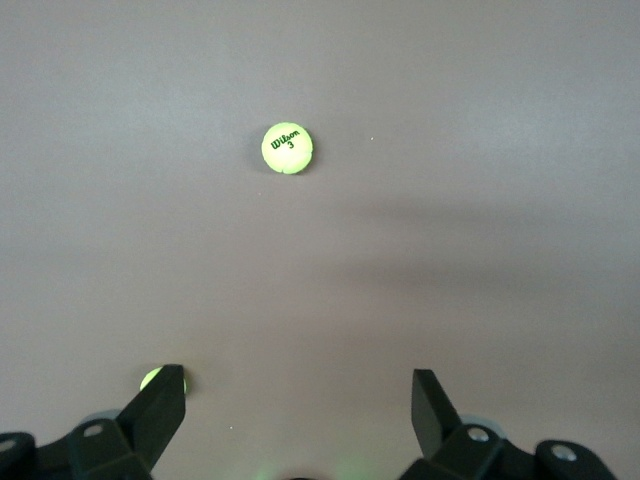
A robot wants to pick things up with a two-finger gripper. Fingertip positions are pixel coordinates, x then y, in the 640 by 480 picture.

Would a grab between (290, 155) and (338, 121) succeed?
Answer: No

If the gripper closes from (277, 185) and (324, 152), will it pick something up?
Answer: No

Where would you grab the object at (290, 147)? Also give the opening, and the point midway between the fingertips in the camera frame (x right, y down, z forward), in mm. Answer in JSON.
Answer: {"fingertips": [[274, 178], [301, 119]], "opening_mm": 88, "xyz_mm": [-48, -131, 532]}

